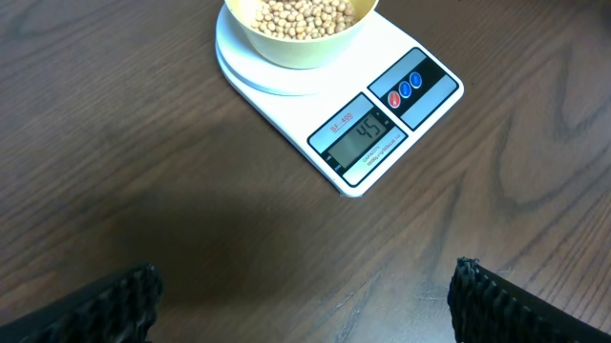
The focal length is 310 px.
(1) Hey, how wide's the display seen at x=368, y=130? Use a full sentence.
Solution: A grasp on the display seen at x=368, y=130 requires a jaw opening of about 2 cm.
